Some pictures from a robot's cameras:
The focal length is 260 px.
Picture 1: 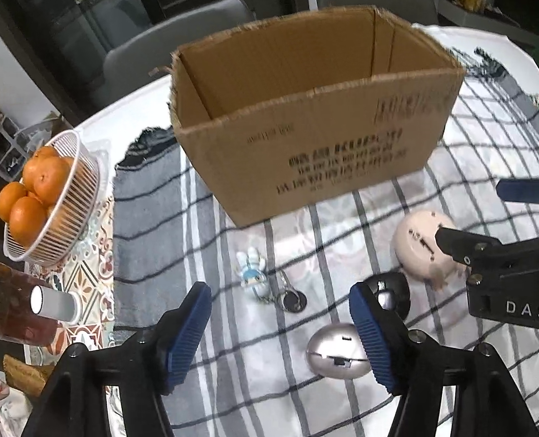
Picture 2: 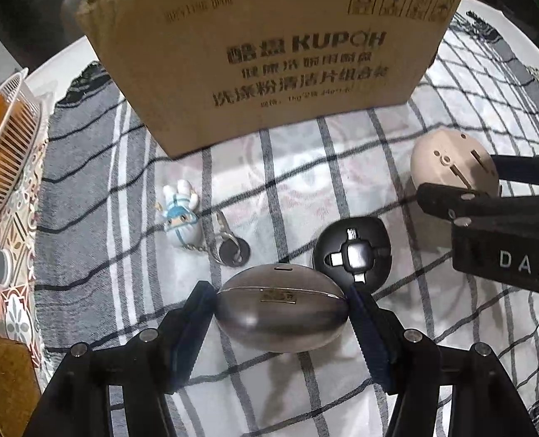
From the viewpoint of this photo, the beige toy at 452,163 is thirteen centimetres away.
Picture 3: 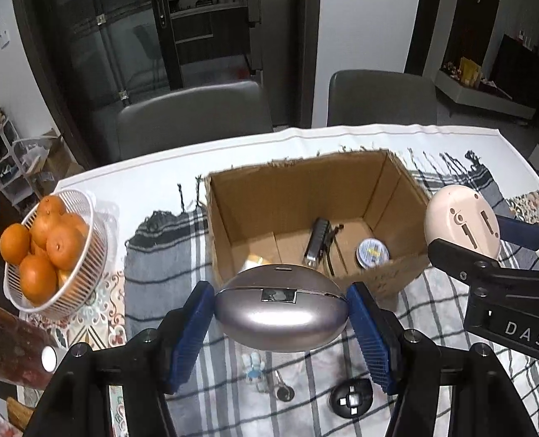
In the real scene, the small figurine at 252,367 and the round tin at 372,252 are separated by twenty-two centimetres, point to point.
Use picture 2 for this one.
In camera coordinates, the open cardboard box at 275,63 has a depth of fourteen centimetres.
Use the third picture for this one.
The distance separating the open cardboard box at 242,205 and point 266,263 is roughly eight centimetres.
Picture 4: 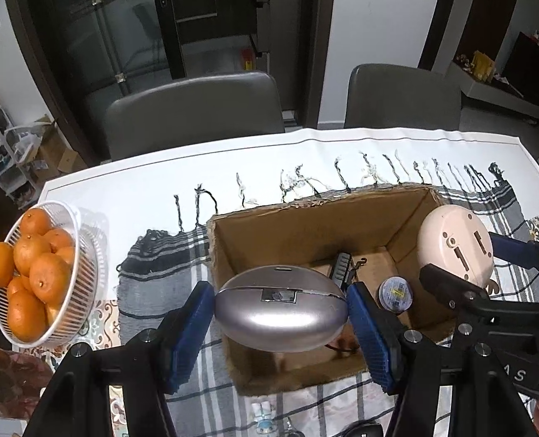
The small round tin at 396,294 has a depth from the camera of twenty-nine centimetres.
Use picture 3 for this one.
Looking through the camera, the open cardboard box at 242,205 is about thirty-two centimetres away.
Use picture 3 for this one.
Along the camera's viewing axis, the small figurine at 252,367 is twenty-seven centimetres out.
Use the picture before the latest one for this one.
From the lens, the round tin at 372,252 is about thirty-four centimetres away.
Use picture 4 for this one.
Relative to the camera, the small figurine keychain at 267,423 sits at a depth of twenty-two centimetres.
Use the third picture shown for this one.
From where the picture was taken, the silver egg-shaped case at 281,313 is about ten centimetres away.
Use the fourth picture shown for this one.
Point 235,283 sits twelve centimetres from the camera.
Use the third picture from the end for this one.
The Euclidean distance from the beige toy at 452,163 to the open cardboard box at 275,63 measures thirteen centimetres.
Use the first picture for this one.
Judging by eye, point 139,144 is thirty-seven centimetres from the camera.
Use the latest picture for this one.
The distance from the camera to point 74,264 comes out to twenty-seven centimetres.
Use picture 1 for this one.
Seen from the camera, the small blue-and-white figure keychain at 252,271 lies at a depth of twenty-three centimetres.
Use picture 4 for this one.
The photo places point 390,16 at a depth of eighty-eight centimetres.
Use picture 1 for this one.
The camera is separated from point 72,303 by twenty-seven centimetres.
